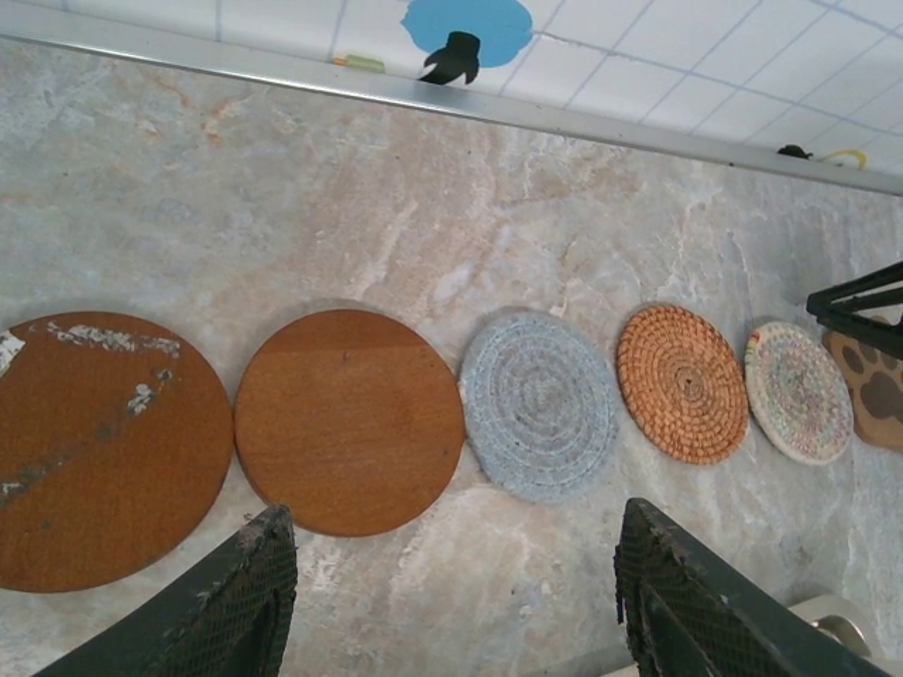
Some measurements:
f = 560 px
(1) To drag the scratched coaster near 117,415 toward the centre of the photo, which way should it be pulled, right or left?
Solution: right
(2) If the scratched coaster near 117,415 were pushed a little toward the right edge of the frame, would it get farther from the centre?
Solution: no
